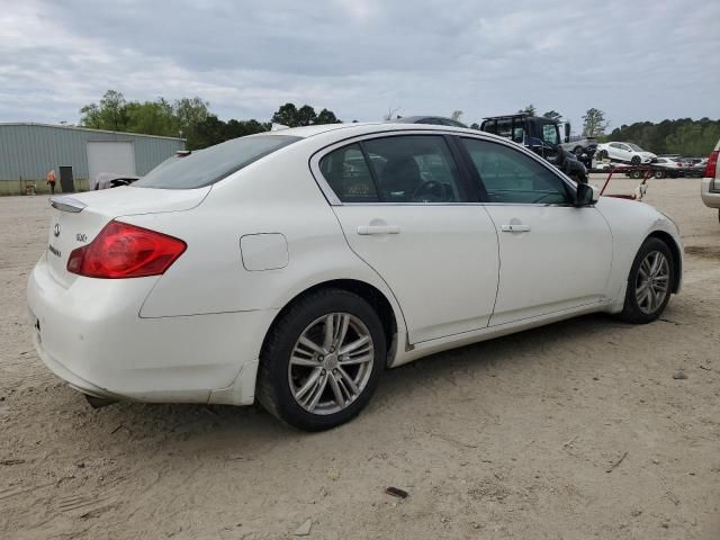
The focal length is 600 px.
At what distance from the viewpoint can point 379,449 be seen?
9.47 ft

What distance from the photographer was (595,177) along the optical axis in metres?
33.5

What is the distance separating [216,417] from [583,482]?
188 cm

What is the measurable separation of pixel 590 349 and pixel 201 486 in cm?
287

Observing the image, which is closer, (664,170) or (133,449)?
(133,449)

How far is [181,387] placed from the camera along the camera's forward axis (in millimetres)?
2627

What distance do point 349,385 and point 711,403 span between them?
6.70ft

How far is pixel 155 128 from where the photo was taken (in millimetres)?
76875

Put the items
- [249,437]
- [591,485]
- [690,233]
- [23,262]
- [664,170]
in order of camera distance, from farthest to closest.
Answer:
[664,170]
[690,233]
[23,262]
[249,437]
[591,485]

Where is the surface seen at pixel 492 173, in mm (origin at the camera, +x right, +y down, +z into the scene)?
(848, -617, 3840)

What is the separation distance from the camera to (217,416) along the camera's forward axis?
3.29m

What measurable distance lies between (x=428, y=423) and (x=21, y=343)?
3.16 metres

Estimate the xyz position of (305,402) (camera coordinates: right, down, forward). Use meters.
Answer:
(-0.27, 0.65, 2.96)

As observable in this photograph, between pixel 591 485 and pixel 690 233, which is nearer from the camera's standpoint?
pixel 591 485

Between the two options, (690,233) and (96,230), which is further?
(690,233)

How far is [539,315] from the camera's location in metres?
3.99

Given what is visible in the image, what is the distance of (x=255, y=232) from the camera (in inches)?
108

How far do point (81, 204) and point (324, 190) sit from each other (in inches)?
46.2

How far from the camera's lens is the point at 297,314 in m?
2.83

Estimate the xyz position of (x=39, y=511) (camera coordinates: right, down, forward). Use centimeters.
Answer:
(-130, 98, 243)

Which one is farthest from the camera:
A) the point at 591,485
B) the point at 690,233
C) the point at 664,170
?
the point at 664,170

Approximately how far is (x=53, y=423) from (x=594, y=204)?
12.4ft

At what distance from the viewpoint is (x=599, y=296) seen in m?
4.37
